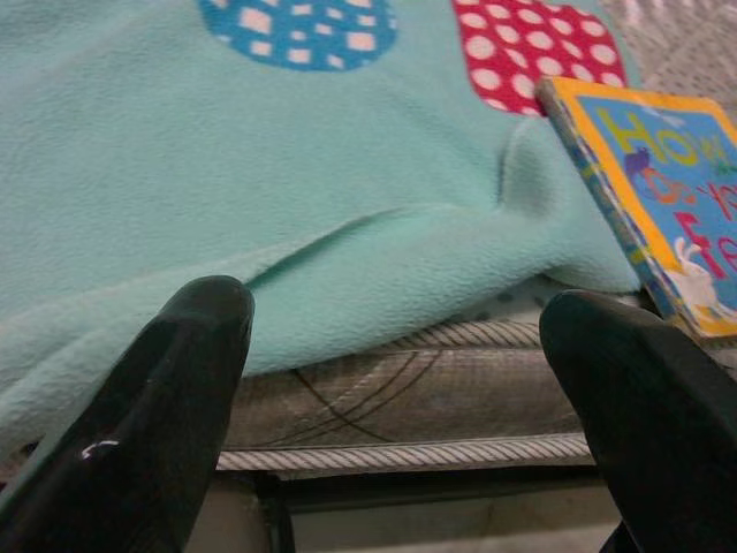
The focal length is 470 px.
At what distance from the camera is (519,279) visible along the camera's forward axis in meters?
0.189

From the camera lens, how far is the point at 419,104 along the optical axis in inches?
10.67

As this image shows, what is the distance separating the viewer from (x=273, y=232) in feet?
0.631

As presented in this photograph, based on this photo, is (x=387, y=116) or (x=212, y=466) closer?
(x=212, y=466)

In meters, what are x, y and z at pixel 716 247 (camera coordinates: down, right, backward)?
(-0.016, 0.194, -0.262)

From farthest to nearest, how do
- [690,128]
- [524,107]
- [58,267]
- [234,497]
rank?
[690,128] → [524,107] → [234,497] → [58,267]

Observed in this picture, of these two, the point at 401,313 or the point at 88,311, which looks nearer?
the point at 88,311

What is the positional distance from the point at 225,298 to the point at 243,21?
0.785 feet

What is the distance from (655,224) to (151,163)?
25.8 cm

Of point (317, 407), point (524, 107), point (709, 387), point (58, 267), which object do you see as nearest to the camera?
point (709, 387)

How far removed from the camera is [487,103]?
29.1 cm

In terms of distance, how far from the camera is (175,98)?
224 millimetres

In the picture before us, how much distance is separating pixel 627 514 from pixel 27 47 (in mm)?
281

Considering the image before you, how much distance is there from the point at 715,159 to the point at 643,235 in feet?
0.424

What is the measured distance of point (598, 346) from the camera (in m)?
0.081

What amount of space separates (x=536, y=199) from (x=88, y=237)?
18.8 cm

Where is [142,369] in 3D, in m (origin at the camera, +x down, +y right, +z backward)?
(0.013, -0.031, -0.064)

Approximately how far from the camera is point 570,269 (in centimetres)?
20.4

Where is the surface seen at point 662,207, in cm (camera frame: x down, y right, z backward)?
(-3.9, 16.7, -26.7)

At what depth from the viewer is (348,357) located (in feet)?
0.618

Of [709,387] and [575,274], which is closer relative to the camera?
[709,387]

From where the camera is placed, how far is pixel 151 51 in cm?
23.6

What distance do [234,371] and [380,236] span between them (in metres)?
0.116
